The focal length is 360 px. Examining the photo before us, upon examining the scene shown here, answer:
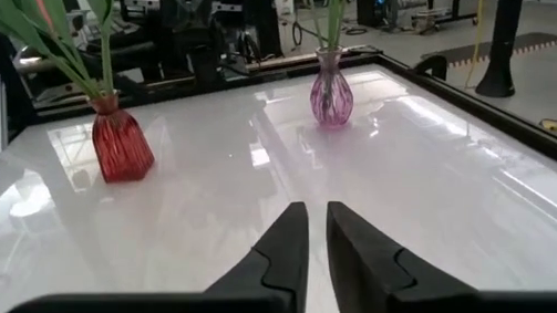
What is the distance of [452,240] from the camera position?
0.988 feet

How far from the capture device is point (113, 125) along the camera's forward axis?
44.4 cm

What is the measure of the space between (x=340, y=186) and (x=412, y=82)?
0.373 m

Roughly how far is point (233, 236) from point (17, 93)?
59.0 centimetres

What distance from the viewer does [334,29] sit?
1.566 ft

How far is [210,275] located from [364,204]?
16.4 centimetres

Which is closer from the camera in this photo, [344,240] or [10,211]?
[344,240]

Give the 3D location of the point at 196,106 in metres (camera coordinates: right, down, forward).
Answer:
(-0.154, -0.094, 0.680)

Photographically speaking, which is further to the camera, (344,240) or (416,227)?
(416,227)

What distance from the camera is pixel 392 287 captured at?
0.196 feet

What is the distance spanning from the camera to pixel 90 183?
46.4 centimetres

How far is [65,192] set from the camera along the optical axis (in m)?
0.448

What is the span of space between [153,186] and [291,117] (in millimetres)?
242

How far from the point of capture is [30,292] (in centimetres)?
30.7

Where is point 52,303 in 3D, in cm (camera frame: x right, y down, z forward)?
(-2.2, 1.4, 3.5)

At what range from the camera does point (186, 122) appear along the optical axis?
60.9 centimetres

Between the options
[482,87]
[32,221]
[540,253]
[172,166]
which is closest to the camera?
[540,253]

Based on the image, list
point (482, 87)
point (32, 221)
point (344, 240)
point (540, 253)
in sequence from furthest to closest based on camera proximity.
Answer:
point (482, 87), point (32, 221), point (540, 253), point (344, 240)

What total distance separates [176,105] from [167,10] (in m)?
0.208

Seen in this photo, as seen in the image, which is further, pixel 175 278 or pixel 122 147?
pixel 122 147

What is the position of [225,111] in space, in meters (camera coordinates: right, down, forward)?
(-0.094, -0.080, 0.637)

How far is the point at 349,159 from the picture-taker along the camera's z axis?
1.439 feet

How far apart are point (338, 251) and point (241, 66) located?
70.7cm
